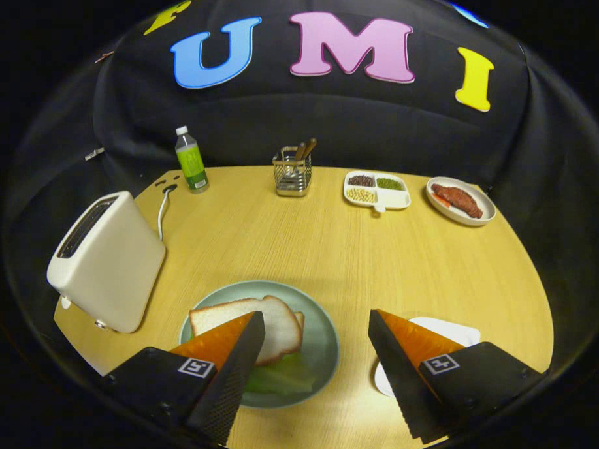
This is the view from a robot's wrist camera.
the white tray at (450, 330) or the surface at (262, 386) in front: The surface at (262, 386)
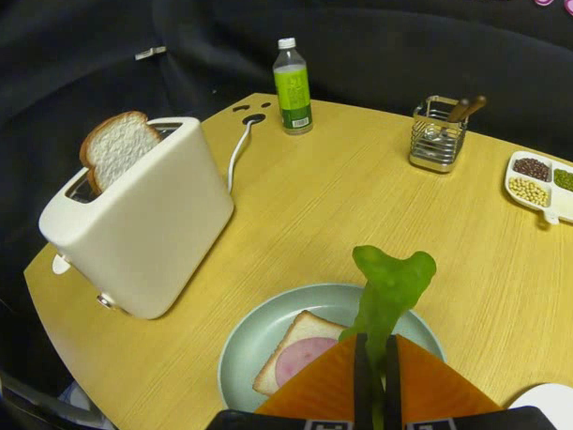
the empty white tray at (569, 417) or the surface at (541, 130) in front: The empty white tray at (569, 417)
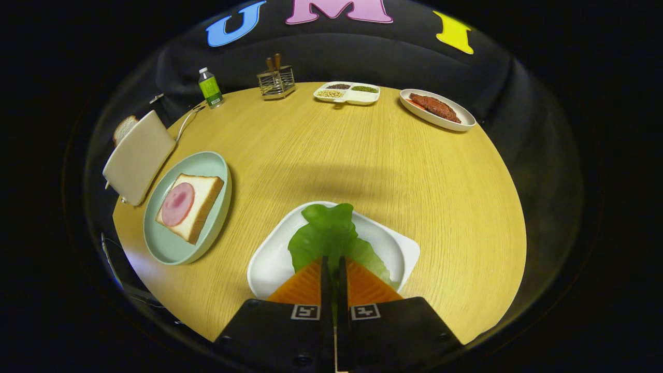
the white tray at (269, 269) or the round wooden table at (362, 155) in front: The white tray
